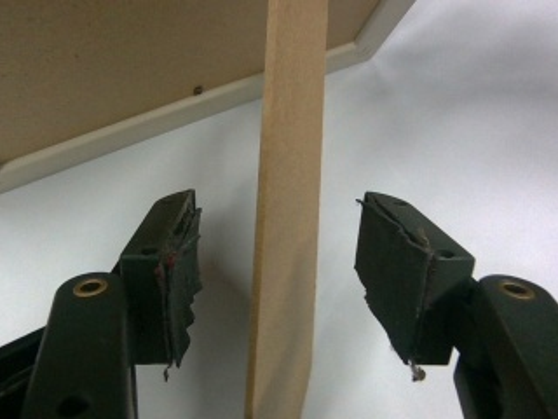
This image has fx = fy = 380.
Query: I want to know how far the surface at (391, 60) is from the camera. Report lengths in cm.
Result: Close to 25.6 cm.
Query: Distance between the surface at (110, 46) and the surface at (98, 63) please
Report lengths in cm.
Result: Roughly 1.0 cm.
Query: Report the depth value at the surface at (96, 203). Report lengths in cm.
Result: Roughly 18.6 cm.
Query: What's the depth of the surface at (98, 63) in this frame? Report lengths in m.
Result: Depth: 0.146 m.
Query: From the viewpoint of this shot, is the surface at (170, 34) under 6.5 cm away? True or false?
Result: false
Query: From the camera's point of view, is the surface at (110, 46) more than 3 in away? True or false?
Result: true
